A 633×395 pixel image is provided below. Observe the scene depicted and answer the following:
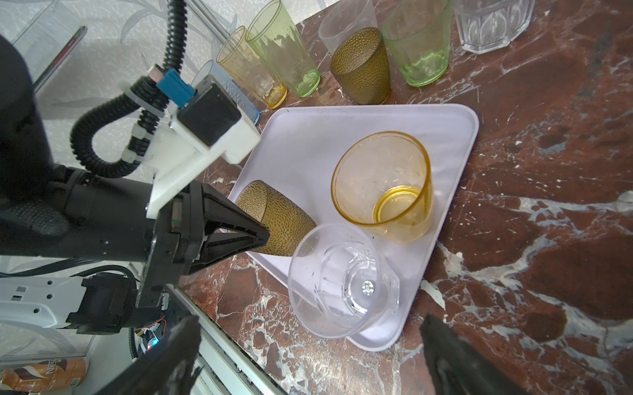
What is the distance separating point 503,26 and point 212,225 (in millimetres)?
359

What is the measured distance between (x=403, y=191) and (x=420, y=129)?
8.2cm

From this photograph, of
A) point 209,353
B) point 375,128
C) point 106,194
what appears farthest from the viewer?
point 209,353

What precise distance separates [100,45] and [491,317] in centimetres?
93.8

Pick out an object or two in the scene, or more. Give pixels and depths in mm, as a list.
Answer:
- dark amber tumbler [290, 223]: 257 mm

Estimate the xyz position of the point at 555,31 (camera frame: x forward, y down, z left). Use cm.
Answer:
(23.8, -16.7, -26.3)

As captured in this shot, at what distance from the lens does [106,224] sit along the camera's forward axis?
145 millimetres

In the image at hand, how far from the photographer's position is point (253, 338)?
31.3 centimetres

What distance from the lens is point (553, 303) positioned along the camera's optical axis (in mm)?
168

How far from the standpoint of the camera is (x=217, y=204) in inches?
7.45

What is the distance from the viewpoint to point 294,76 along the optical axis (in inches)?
16.82

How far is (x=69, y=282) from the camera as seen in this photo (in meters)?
0.34

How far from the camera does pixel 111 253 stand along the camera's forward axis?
0.15 meters

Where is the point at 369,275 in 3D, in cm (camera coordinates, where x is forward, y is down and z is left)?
(24.7, 7.9, -6.7)

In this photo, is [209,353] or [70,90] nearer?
[209,353]

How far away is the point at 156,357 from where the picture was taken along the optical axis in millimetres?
71

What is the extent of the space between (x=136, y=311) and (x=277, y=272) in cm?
29.9

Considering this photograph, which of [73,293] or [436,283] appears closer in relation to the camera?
[436,283]
